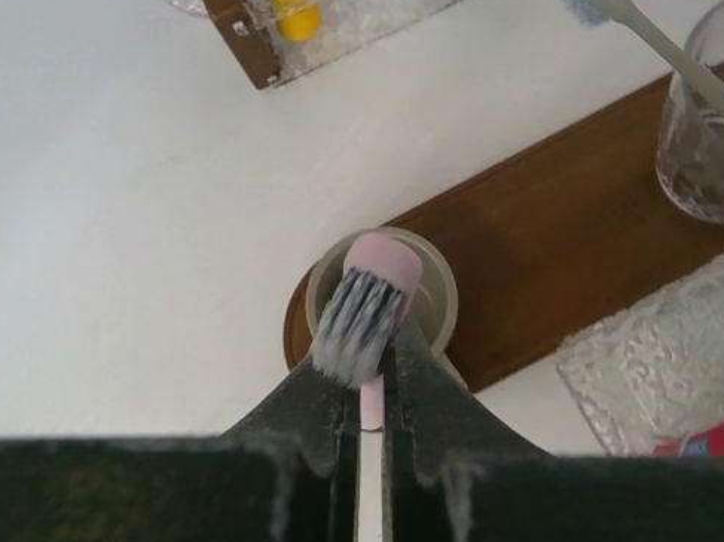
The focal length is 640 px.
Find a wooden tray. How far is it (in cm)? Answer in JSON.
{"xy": [562, 235], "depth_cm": 32.8}
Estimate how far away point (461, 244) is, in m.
0.34
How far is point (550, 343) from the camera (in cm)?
31.4
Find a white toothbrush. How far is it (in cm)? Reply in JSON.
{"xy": [610, 3], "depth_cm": 20.0}
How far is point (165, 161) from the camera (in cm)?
40.8
